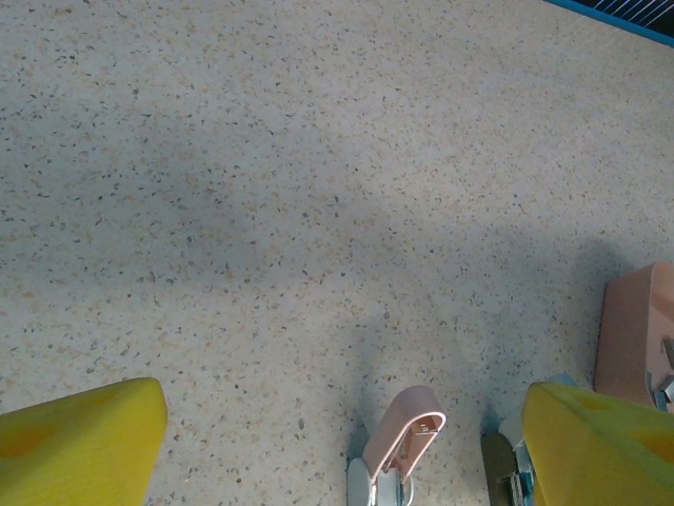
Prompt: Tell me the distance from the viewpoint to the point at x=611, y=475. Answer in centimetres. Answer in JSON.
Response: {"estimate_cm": 6.4}

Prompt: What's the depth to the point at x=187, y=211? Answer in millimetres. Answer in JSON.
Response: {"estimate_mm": 235}

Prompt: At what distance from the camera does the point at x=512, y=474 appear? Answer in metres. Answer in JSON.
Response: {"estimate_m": 0.247}

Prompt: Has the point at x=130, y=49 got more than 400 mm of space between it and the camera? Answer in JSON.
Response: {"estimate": false}

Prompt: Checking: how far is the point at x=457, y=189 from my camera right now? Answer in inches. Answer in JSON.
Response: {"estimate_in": 12.8}

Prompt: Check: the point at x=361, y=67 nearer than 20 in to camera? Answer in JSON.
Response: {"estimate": true}

